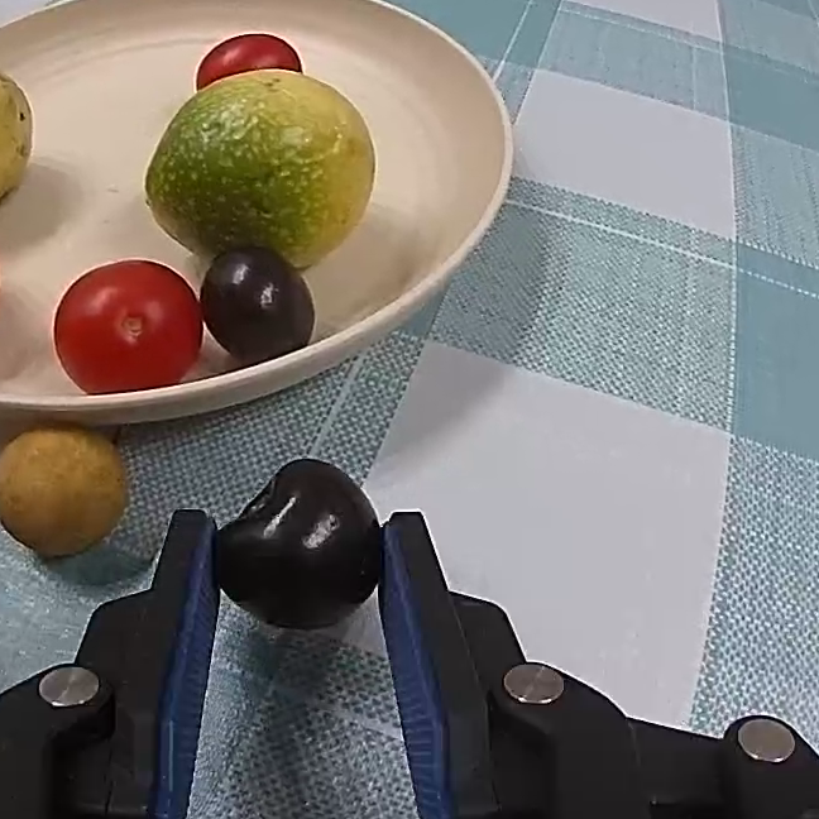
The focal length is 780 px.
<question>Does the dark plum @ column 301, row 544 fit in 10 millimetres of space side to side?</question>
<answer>No.</answer>
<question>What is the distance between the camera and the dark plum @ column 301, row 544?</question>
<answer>I'd estimate 0.113 metres.</answer>
